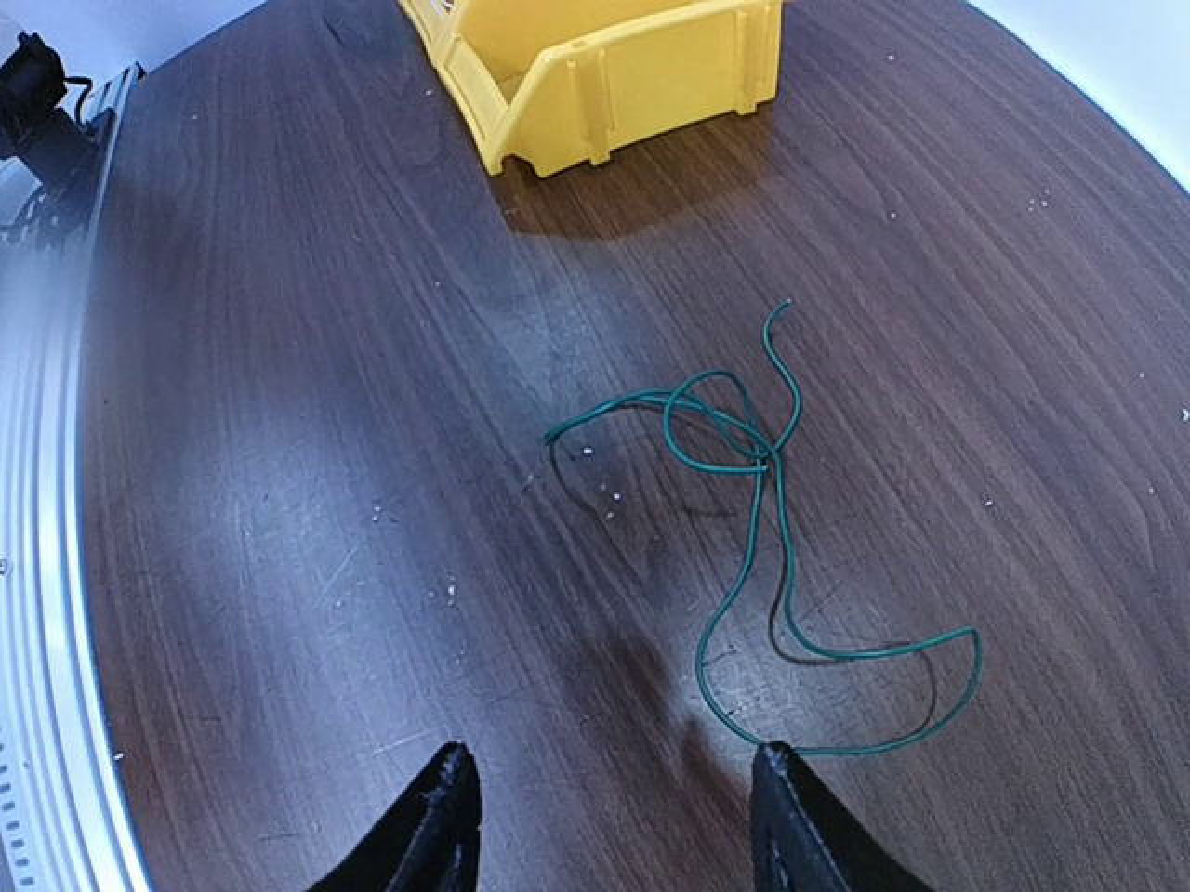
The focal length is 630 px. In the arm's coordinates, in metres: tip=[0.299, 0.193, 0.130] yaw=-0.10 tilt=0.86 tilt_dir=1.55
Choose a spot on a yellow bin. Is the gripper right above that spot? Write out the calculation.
Yellow bin: at (560, 82)
Where the gripper would land: (647, 748)
Error right in the picture ≈ -0.024 m
Error up in the picture ≈ 0.263 m
Picture right, in the arm's axes = (cos(yaw), sin(yaw)) = (cos(-0.10), sin(-0.10)) = (0.995, -0.100)
Picture up, in the arm's axes = (-sin(yaw), cos(yaw)) = (0.100, 0.995)
Move = error right · picture right + error up · picture up = -0.024 · (0.995, -0.100) + 0.263 · (0.100, 0.995) = (0.002, 0.264) m
Goal = tip + move = (0.299, 0.193) + (0.002, 0.264) = (0.301, 0.457) m
Length of the move = √(0.002² + 0.264²) = 0.264 m
Lined up (within 0.02 m)? 0.264 ≥ 0.02, so no
